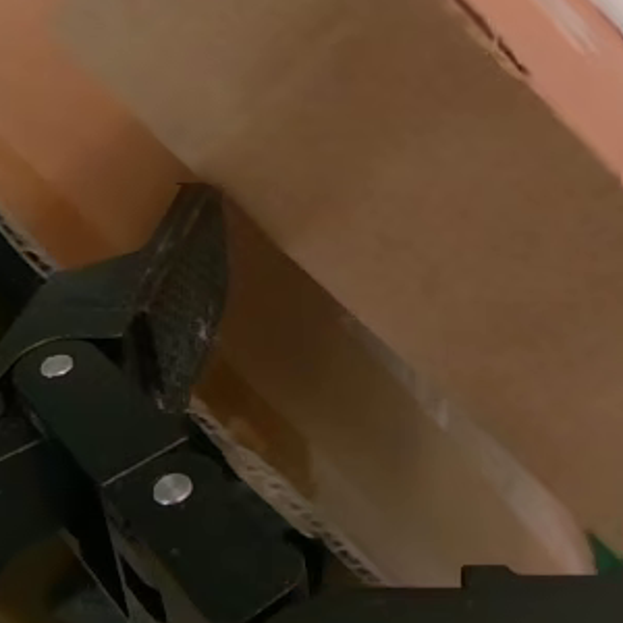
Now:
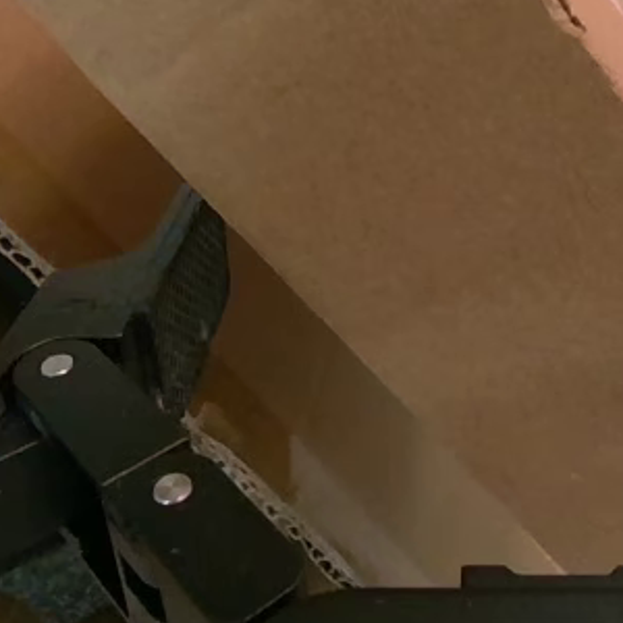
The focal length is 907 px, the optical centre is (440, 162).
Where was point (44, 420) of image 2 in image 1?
on the gripper
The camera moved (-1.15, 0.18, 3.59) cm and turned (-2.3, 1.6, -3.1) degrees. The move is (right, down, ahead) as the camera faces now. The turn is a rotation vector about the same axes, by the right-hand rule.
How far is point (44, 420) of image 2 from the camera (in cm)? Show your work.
Same point in image 1: it moves with the camera, so can't triangulate
Depth ≈ 9.8 cm
